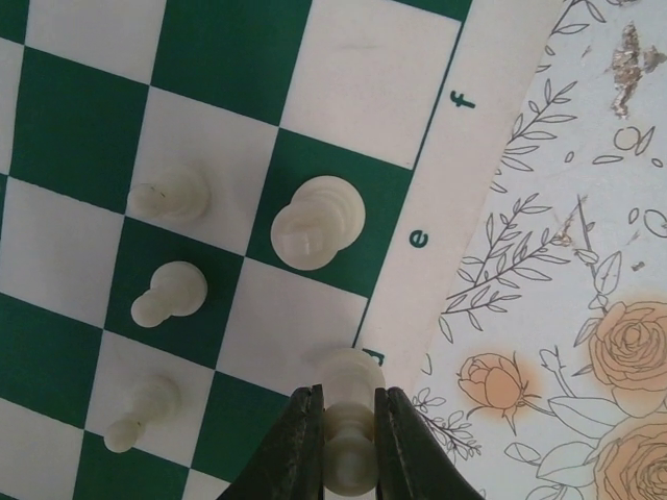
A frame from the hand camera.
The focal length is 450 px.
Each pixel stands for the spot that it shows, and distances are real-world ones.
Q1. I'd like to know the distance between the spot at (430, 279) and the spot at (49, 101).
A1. ~117 millimeters.

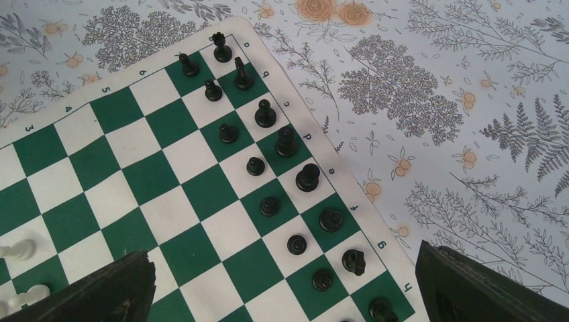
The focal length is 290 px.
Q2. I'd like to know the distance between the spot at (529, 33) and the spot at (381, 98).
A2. ~177 millimeters.

